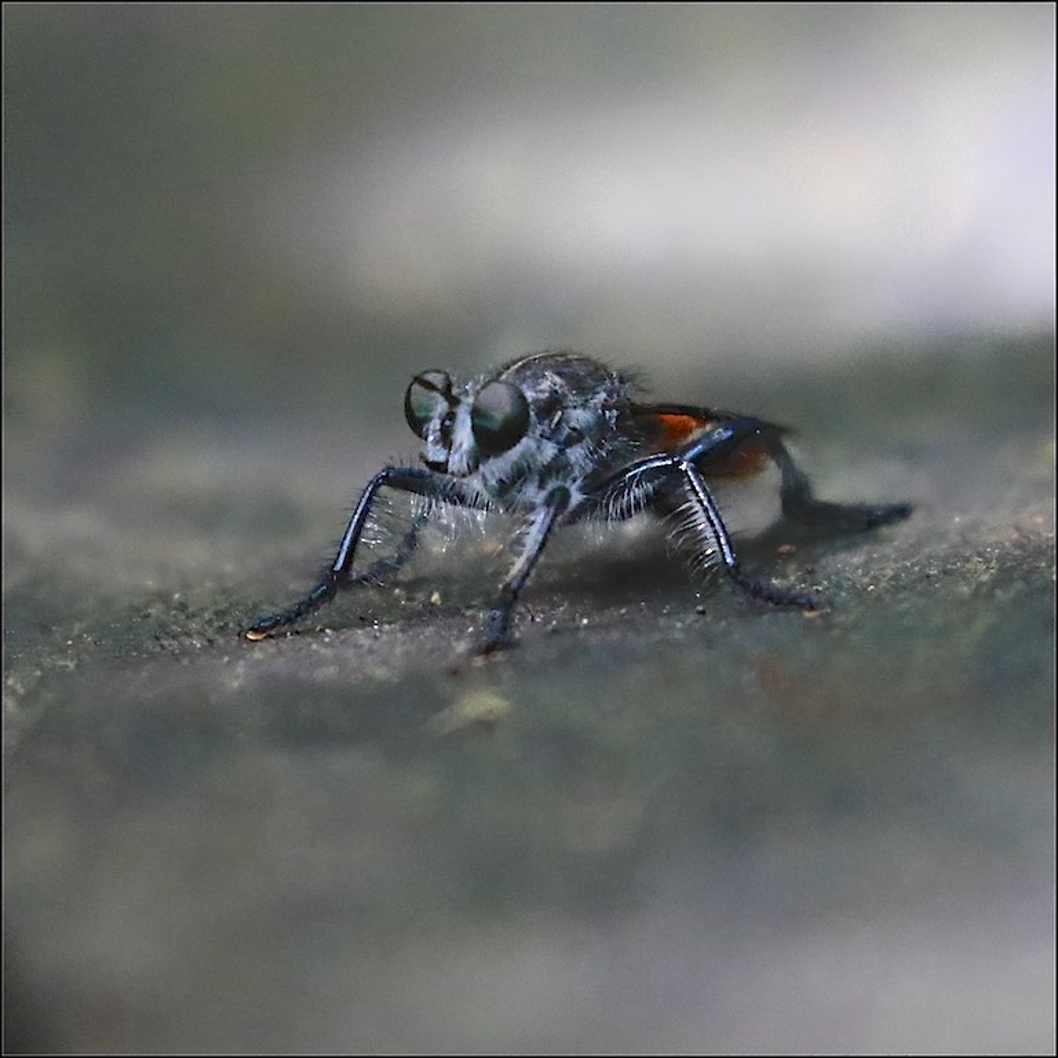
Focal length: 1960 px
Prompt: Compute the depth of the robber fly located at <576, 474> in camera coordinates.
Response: 5 centimeters

